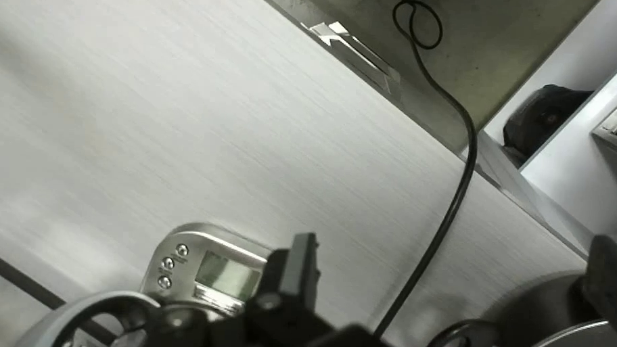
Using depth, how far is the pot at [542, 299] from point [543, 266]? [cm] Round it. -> about 5cm
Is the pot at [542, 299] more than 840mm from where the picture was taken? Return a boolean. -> false
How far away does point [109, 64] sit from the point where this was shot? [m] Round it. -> about 0.53m
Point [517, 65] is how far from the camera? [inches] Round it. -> about 53in
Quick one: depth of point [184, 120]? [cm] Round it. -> about 53cm
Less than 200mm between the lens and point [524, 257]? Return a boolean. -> false
